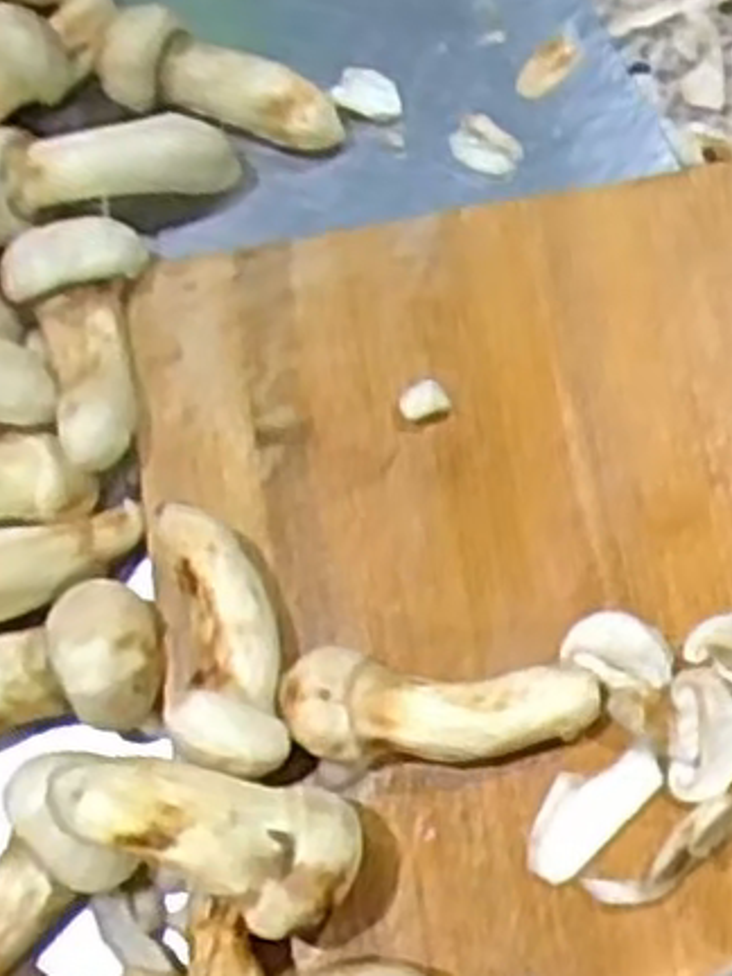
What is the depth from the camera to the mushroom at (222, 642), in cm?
44.7
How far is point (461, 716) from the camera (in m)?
0.425
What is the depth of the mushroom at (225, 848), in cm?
42.1
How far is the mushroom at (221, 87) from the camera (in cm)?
53.1
